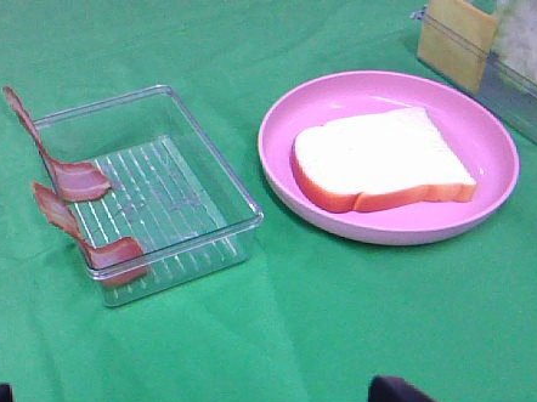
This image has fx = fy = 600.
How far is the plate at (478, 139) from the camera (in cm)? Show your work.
True span ~ 20.7 cm
Edges: (259, 132), (514, 183)
Span in pixels = sqrt((514 - 259)**2 + (183 - 132)**2) = 260 px
Depth = focal length * true span / span in pixels = 600 * 20.7 / 260 = 47.8 cm
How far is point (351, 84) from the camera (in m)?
0.574
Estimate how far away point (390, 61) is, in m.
0.642
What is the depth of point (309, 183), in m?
0.495
